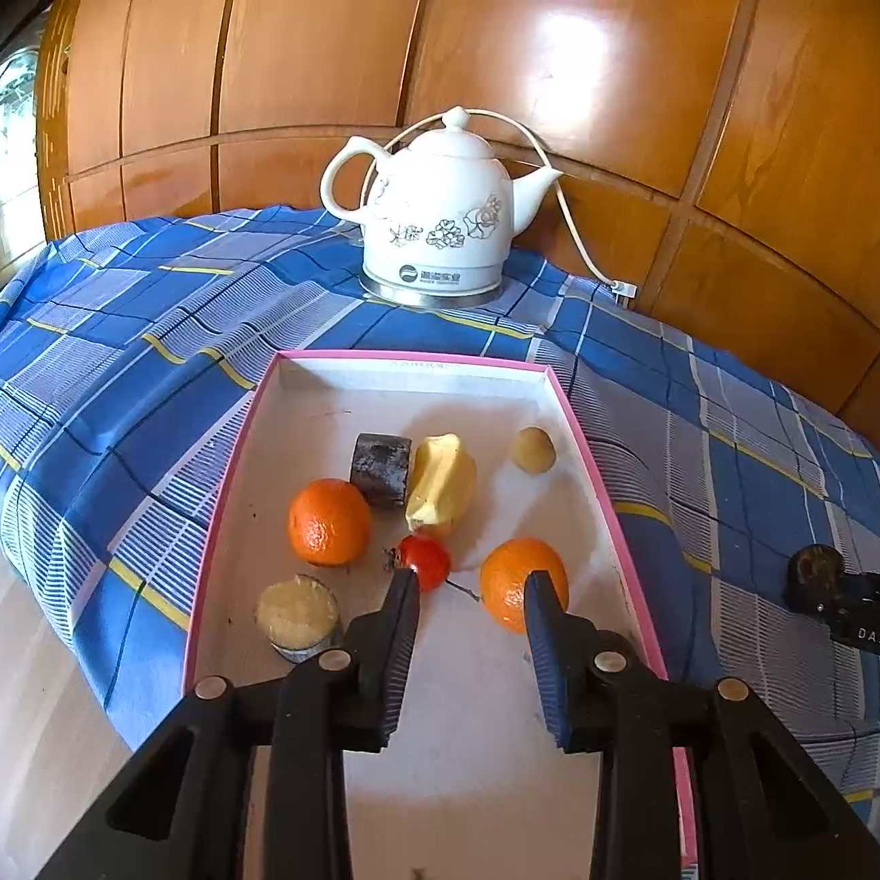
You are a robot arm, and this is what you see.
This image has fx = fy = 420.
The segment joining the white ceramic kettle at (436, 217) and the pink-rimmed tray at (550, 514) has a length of 26.7 cm.
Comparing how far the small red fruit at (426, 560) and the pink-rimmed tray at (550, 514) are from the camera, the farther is the pink-rimmed tray.
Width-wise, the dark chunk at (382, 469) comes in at 2.7 cm.
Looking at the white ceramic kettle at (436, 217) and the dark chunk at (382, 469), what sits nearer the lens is the dark chunk.
